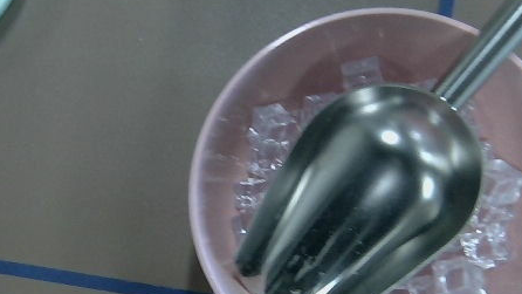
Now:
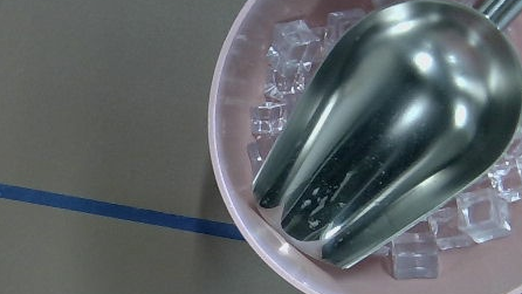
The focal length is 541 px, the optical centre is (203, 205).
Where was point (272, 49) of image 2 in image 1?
[252, 130]
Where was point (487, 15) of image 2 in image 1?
[443, 97]
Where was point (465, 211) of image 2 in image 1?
[442, 279]
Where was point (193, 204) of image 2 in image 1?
[182, 277]
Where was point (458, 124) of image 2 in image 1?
[426, 195]
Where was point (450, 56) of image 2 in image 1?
[414, 134]
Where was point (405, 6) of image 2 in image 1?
[370, 90]
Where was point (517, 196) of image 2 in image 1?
[492, 263]
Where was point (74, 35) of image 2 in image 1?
[71, 120]
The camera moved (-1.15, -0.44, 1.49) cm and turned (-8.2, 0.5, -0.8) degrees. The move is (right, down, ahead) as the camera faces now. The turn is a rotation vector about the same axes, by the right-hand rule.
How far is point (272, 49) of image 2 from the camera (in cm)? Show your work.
Match in image 1: (252, 130)
Lens distortion: small
With the camera's turn undone = (252, 130) rotated by (8.2, -0.5, 0.8) degrees = (250, 50)
Shift in x = 250 − 272 = -22 px
Pixels from centre = 250 − 203 = 47 px
Depth = (focal length × move right − pixels from centre × move ahead) / shift = (541 × (-1.15) − 47 × 1.49) / (-22) = (-622.15 − 70.03) / (-22) = -692.18 / (-22) = 31.5 cm
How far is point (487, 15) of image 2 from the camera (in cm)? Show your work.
Match in image 1: (443, 97)
Lens distortion: small
With the camera's turn undone = (443, 97) rotated by (8.2, -0.5, 0.8) degrees = (449, 18)
Shift in x = 449 − 487 = -38 px
Pixels from centre = 449 − 203 = 246 px
Depth = (focal length × move right − pixels from centre × move ahead) / shift = (541 × (-1.15) − 246 × 1.49) / (-38) = (-622.15 − 366.54) / (-38) = -988.69 / (-38) = 26.0 cm
